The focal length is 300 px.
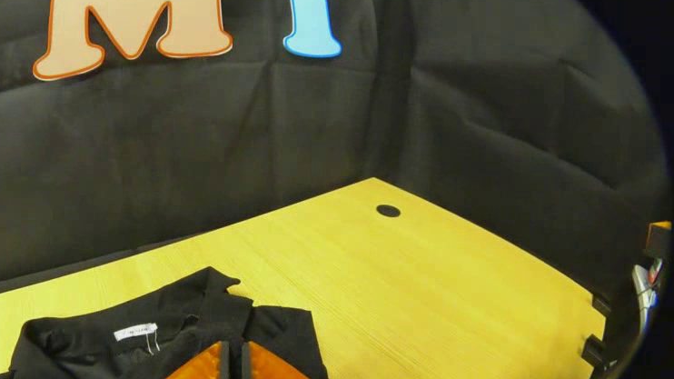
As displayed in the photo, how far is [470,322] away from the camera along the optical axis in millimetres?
335

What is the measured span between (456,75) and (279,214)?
594 mm

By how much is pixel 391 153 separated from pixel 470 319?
0.55 meters

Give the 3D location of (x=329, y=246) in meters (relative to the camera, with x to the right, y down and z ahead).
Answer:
(-0.010, 0.103, 0.457)

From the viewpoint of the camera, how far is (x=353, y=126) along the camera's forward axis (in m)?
0.65

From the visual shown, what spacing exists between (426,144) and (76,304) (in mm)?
832

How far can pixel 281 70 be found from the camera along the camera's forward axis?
19.05 inches

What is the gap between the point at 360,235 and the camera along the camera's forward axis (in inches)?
19.85

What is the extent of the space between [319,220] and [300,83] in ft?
0.97

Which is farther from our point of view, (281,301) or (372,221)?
(372,221)

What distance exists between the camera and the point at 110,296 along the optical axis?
0.26m

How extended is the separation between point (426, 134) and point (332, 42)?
0.36 metres

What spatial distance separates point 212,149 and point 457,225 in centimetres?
53.0

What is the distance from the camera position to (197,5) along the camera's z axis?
339 mm

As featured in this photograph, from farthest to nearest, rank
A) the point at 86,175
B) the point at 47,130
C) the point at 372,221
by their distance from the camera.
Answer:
the point at 372,221 > the point at 86,175 > the point at 47,130

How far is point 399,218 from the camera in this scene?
0.59 m

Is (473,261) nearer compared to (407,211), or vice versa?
(473,261)

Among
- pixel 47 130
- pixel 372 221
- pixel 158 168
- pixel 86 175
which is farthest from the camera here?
pixel 372 221

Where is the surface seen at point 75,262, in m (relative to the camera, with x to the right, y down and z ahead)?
(-0.419, 0.133, 0.312)

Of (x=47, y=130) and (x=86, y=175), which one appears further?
(x=86, y=175)

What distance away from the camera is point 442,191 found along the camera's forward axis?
72.2 cm

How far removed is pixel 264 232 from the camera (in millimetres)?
473

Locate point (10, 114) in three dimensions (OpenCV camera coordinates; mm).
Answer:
(-407, -141, 179)
